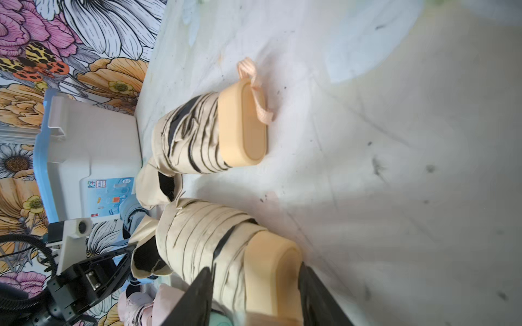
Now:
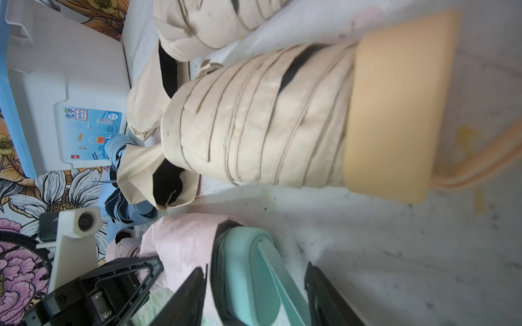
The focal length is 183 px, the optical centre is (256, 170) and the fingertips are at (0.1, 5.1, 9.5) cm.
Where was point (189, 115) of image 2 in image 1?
[170, 242]
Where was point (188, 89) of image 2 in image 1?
[170, 218]
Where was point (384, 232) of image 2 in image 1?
out of view
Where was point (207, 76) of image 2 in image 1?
[180, 215]
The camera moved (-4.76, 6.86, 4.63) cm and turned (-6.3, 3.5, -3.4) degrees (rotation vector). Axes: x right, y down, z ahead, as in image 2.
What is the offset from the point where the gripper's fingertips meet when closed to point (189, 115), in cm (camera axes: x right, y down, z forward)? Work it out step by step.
Match in image 1: (170, 242)
Lens distortion: small, but non-square pixels can throw off triangulation
Depth ≈ 11.5 cm
Right of the camera ≈ -4.2 cm
Down from the camera ≈ -3.2 cm
From the fingertips = (right, down, depth) - fingertips = (-4.2, -3.2, 11.5) - (0.1, 5.1, 9.5) = (-4.3, -8.3, 2.0) cm
If I closed now, would that point be between the fingertips? no
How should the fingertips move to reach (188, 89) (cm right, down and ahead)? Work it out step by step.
Match in image 1: (170, 218)
Lens distortion: small, but non-square pixels can throw off triangulation
Depth ≈ 12.5 cm
Right of the camera ≈ -4.7 cm
Down from the camera ≈ -5.1 cm
From the fingertips = (right, down, depth) - fingertips = (-4.7, -5.1, 12.5) - (0.1, 5.1, 9.5) = (-4.8, -10.2, 3.0) cm
If I closed now, would that point be between the fingertips? no
